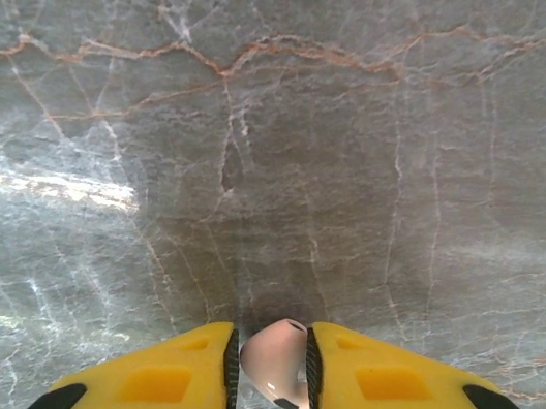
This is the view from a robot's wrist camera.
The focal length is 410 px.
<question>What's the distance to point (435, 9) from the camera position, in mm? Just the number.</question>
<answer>67</answer>
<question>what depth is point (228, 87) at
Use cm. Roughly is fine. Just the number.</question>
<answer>7</answer>
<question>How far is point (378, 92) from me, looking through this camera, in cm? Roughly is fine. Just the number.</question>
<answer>7</answer>
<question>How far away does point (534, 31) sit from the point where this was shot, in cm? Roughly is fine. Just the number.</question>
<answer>7</answer>
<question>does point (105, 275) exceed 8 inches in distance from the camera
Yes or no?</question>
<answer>No</answer>
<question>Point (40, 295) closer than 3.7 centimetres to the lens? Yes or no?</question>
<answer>No</answer>
